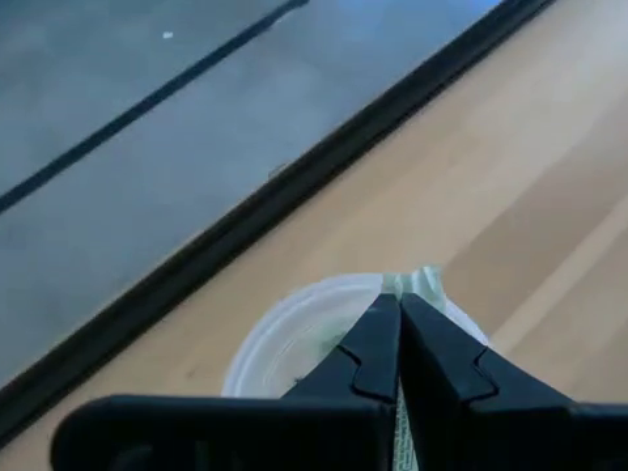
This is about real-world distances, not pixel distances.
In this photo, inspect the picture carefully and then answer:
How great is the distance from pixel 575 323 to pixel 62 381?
0.30m

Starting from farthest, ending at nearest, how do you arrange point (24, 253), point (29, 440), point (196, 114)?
point (196, 114), point (24, 253), point (29, 440)

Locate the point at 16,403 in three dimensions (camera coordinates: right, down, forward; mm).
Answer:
(-170, 97, 253)

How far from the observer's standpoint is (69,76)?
5.792ft

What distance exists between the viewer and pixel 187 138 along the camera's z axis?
1.52 metres

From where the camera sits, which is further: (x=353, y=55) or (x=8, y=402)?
(x=353, y=55)

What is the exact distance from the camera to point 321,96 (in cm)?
152.3

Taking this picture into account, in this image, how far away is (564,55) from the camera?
32.2cm

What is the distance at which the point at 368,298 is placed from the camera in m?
0.18

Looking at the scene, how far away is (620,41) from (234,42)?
1.64 meters

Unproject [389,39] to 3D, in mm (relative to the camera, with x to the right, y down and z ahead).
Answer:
(293, -755, 1621)

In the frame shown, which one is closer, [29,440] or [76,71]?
[29,440]

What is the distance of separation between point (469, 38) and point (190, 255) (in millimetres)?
267

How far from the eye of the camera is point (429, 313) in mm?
90

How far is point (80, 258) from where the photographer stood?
1.33 meters

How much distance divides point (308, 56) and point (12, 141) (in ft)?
3.73

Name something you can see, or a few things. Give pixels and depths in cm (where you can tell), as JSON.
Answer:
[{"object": "packet", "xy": [424, 280]}, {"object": "bin", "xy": [296, 336], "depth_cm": 18.6}]

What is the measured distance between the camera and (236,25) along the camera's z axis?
1794mm
